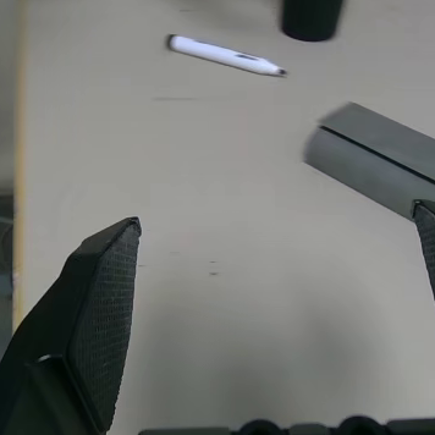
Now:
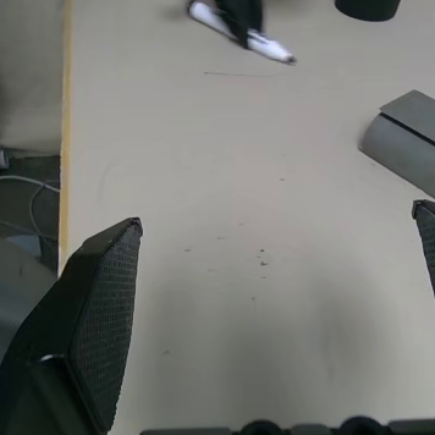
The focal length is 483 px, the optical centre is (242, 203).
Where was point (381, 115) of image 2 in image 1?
[322, 128]
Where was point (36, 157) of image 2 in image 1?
[4, 195]
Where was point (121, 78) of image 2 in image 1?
[73, 108]
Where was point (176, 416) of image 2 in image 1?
[129, 423]
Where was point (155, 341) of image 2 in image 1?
hidden
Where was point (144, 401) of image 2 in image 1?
hidden
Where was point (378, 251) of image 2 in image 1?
[323, 254]
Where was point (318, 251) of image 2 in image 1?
[266, 258]
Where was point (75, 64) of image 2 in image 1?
[27, 97]
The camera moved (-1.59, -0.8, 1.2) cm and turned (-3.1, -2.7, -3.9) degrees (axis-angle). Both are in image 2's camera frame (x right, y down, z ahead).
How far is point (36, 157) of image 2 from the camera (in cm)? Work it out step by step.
In image 1: (4, 195)
Lens distortion: small
Corrected for the turn = (4, 195) rotated by (3.1, 2.7, 3.9) degrees = (33, 154)
Disparity in x = 33 - 36 = -3 px, too small to triangulate
Estimated depth ≈ 128.5 cm
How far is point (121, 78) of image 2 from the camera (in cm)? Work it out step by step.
In image 1: (73, 108)
Lens distortion: small
Corrected for the turn = (73, 108) rotated by (3.1, 2.7, 3.9) degrees = (104, 72)
Disparity in x = 104 - 121 = -17 px
Pixels from centre = 104 - 242 = -138 px
Depth = (focal length * move right - pixels from centre * move ahead) / disparity = (483 * (-1.59) - (-138) * 1.2) / (-17) = (-767.97 - (-165.6)) / (-17) = -602.37 / (-17) = 35.4 cm
